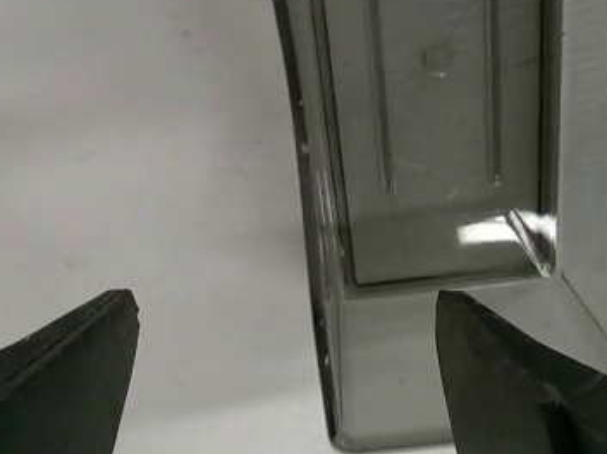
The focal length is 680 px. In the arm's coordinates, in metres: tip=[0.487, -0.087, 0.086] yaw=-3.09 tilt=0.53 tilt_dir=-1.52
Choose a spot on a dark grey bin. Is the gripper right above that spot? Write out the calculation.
Dark grey bin: pixel (441, 67)
Going straight down, the gripper lands at: (288, 212)
Gap right in the image ~ 0.044 m
Gap up in the image ~ 0.044 m
Image right, in the arm's axes = (cos(yaw), sin(yaw)) = (cos(-3.09), sin(-3.09)) = (-0.999, -0.052)
Image up, in the arm's axes = (-sin(yaw), cos(yaw)) = (0.052, -0.999)
Move = gap right * image right + gap up * image up = 0.044 * (-0.999, -0.052) + 0.044 * (0.052, -0.999) = (-0.042, -0.046) m
New position = tip + move = (0.487, -0.087) + (-0.042, -0.046) = (0.445, -0.133) m
Length of the move = sqrt((-0.042)**2 + (-0.046)**2) = 0.062 m
Lined up (within 0.02 m)? 0.062 >= 0.02, so no
